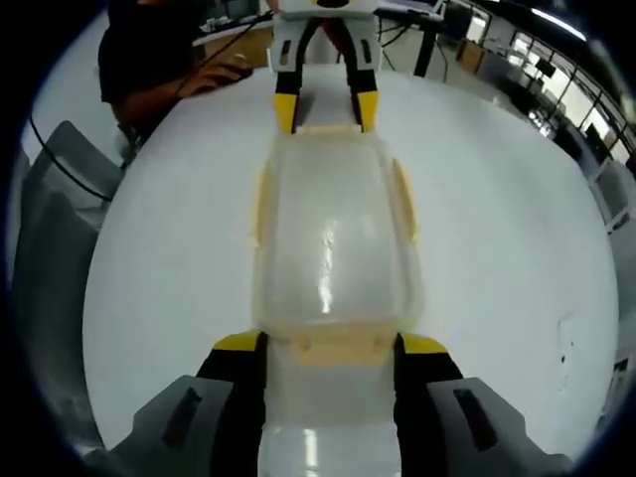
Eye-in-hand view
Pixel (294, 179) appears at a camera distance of 0.167 m.
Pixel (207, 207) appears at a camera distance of 0.158 m.
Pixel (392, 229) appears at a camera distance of 0.150 m.
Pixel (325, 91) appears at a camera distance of 0.235 m.
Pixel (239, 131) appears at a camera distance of 0.199 m.
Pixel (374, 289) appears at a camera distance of 0.133 m.
